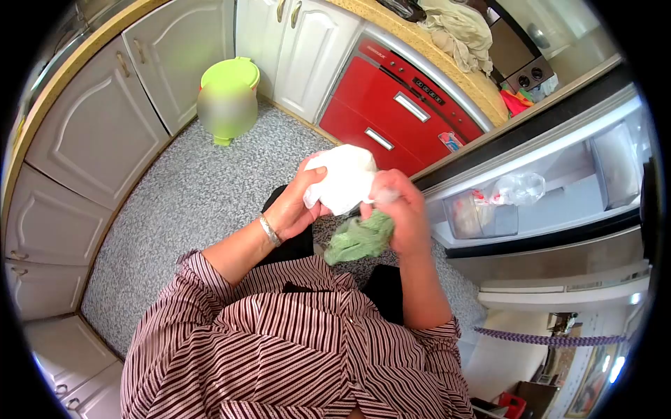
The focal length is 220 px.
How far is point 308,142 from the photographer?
3.643ft

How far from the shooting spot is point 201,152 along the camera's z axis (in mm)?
917

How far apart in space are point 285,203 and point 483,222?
0.472 metres

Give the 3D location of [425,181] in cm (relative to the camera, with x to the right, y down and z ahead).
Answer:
(23.8, -7.5, 49.8)

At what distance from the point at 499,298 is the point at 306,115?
6.365ft

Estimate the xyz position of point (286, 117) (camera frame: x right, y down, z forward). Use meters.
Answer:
(-0.236, -0.515, 1.088)

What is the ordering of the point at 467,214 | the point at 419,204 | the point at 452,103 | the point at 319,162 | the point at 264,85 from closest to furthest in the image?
the point at 419,204, the point at 319,162, the point at 467,214, the point at 452,103, the point at 264,85

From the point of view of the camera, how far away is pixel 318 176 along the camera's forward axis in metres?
0.301

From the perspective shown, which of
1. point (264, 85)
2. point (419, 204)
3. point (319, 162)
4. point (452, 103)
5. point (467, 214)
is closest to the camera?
point (419, 204)

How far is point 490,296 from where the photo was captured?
1.251 m

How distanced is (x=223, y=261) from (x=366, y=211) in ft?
0.757

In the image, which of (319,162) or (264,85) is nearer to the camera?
(319,162)

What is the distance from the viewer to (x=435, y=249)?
3.976ft

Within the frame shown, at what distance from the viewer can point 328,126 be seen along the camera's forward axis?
3.344 feet

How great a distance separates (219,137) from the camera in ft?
3.122

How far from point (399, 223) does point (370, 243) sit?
0.049 metres

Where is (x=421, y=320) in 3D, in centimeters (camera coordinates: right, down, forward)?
(15.3, 18.2, 30.3)

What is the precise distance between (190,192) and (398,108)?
1.024m

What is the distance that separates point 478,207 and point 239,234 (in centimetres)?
51.3

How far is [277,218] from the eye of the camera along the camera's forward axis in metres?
0.317

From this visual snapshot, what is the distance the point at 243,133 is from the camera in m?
0.992

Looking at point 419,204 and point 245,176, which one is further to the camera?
point 245,176

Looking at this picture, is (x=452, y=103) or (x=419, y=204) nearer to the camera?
(x=419, y=204)
